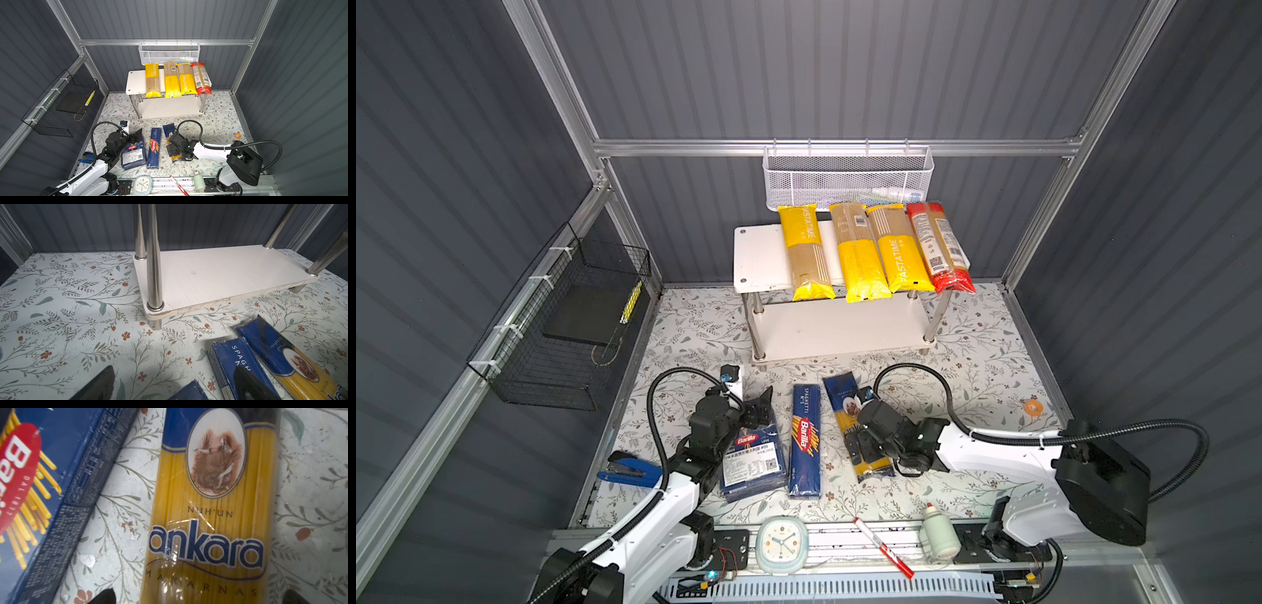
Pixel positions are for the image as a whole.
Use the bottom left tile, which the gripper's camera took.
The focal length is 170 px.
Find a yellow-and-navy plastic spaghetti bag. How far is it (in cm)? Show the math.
Location: (212, 511)
Edges: (153, 501), (273, 511)
Size in the image = √((273 − 153)² + (511 − 501)²) = 120 px
True size ≈ 7.8 cm
Depth = focal length × true size ÷ size in the image = 170 × 7.8 ÷ 120 = 11.1 cm
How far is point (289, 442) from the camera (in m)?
0.129
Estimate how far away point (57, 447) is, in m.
0.111
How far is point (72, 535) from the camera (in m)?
0.128
